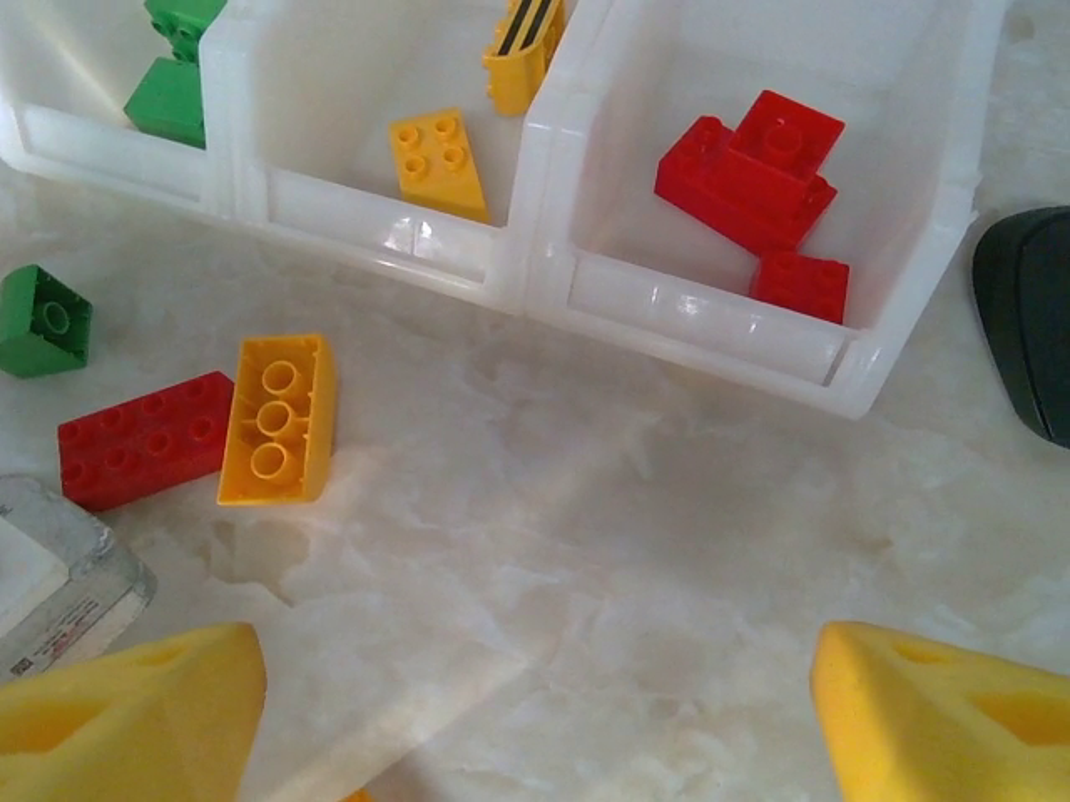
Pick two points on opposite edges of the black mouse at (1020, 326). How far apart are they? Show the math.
Actual size ≈ 7.8 cm
Edge pixels: (1020, 213), (1020, 418)
Apparent size = 418 - 213 = 205 px
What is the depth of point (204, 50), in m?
0.226
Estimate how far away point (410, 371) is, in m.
0.263
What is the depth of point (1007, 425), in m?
0.238
